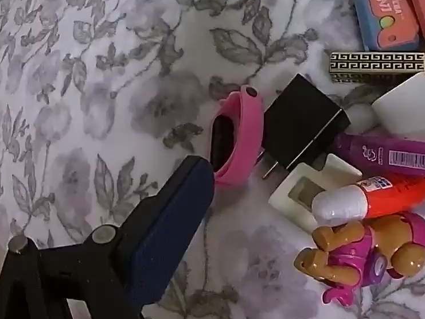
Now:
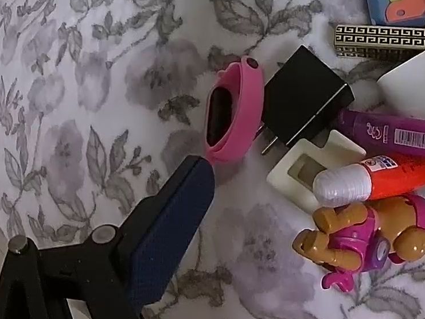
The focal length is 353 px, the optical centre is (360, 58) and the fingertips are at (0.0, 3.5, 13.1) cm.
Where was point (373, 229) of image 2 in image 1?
[370, 246]
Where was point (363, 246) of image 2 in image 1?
[361, 263]
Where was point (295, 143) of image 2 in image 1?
[295, 167]
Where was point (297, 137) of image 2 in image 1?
[297, 162]
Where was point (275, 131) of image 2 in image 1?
[275, 156]
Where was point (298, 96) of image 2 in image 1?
[296, 121]
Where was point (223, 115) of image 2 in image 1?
[225, 142]
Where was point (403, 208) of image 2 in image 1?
[399, 225]
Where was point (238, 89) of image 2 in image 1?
[239, 117]
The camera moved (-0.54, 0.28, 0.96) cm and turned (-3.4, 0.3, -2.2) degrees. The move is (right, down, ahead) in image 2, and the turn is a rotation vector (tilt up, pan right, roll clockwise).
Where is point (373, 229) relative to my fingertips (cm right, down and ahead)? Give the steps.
In image 1: (370, 246)
Lens distortion: noticeable, but triangulation still works here
Corrected for the turn = (370, 246) rotated by (3.4, -0.3, 2.2) degrees = (361, 220)
Parallax in x = 361 − 373 = -12 px
Pixels from centre = 361 − 360 = 1 px
Depth = (focal length × move right − pixels from centre × move ahead) ÷ parallax = (353 × (-0.54) − 1 × 0.96) ÷ (-12) = (-190.62 − 0.96) ÷ (-12) = -191.58 ÷ (-12) = 16.0 cm
Right of the camera ≈ 0.6 cm
Down from the camera ≈ 8.5 cm
From the fingertips = (right, down, depth) − fingertips = (0.6, 8.5, 16.0) − (0.0, 3.5, 13.1) = (0.6, 5.0, 2.9) cm
Between the fingers? no
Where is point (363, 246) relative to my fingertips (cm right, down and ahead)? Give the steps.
In image 1: (361, 263)
Lens distortion: too large to triangulate
Depth ≈ 14.7 cm
Right of the camera ≈ 0.2 cm
Down from the camera ≈ 8.7 cm
From the fingertips = (right, down, depth) − fingertips = (0.2, 8.7, 14.7) − (0.0, 3.5, 13.1) = (0.2, 5.2, 1.6) cm
Between the fingers? no
